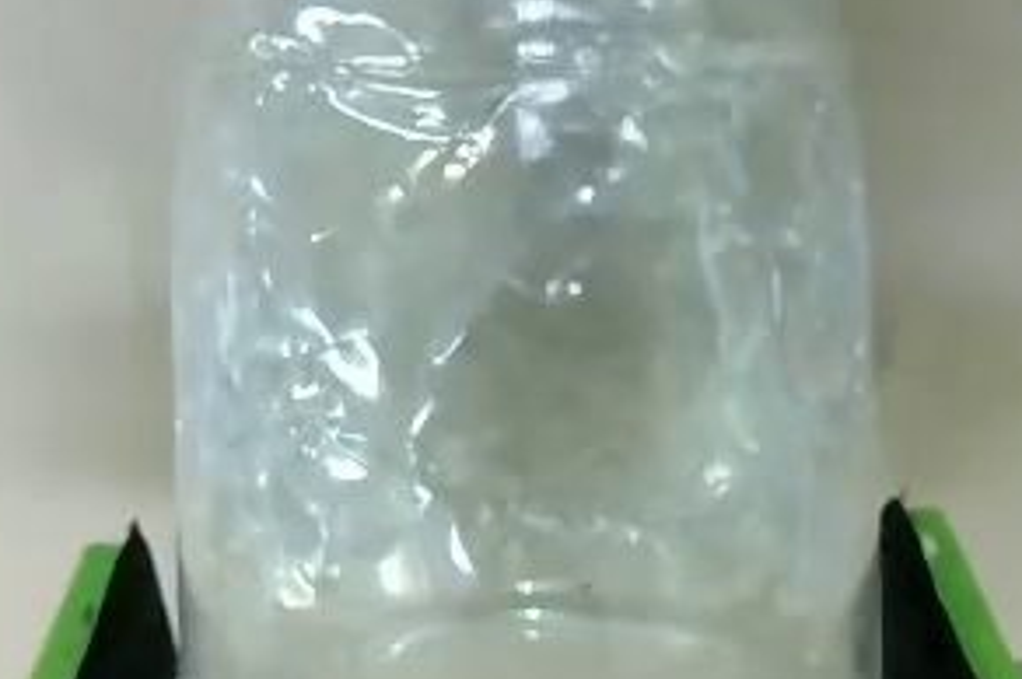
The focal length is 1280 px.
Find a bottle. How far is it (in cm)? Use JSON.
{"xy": [523, 369], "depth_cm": 14.7}
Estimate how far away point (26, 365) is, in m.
0.174
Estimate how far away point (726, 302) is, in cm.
14.7
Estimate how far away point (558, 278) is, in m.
0.148
